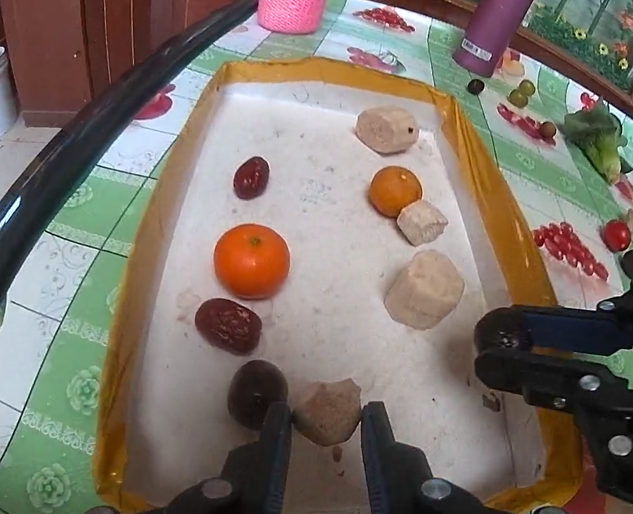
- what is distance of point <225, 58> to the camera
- 13.2 in
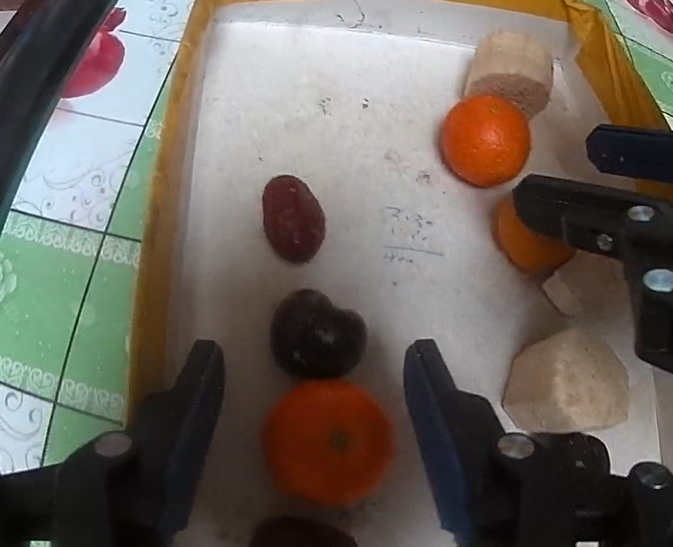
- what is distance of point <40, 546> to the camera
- 4.4 in
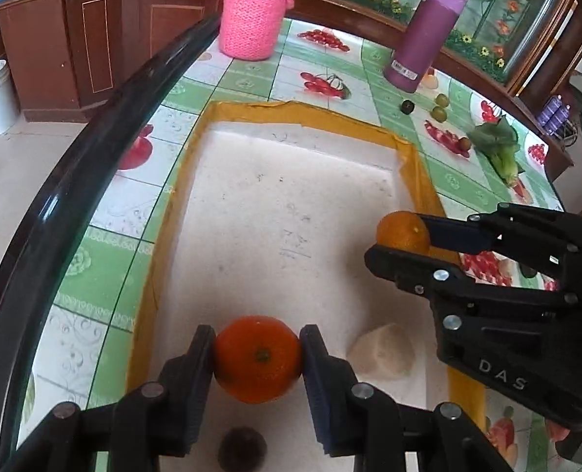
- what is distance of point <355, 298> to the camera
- 7.8 in
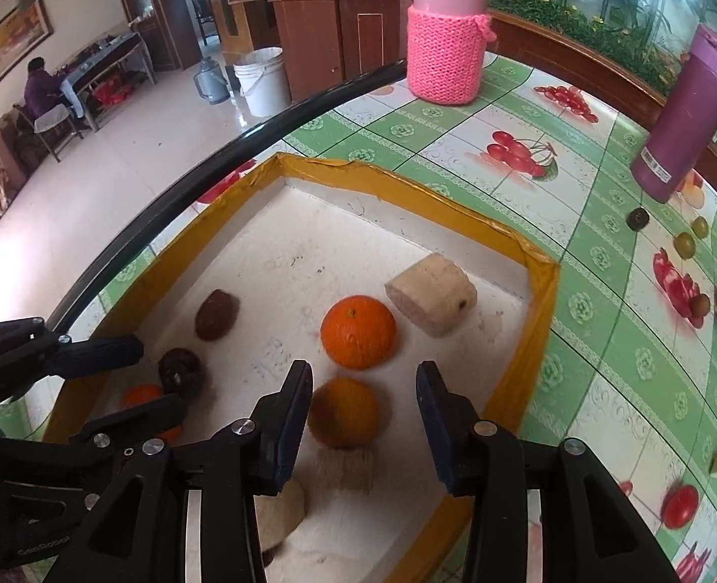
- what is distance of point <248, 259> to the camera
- 7.2 in
